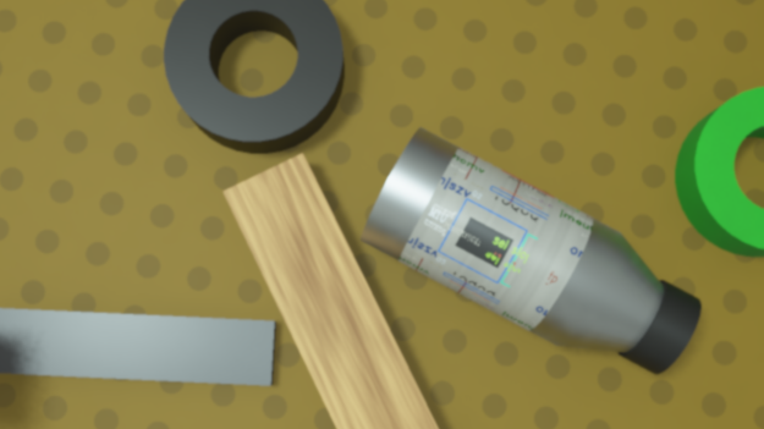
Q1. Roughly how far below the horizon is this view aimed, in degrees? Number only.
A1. 81

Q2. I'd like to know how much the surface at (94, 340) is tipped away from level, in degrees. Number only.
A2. 0

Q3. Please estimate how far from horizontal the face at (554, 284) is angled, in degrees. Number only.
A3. 20

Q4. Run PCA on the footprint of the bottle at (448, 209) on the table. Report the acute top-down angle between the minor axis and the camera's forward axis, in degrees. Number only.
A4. 28

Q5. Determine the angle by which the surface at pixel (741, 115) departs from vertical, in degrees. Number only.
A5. 90

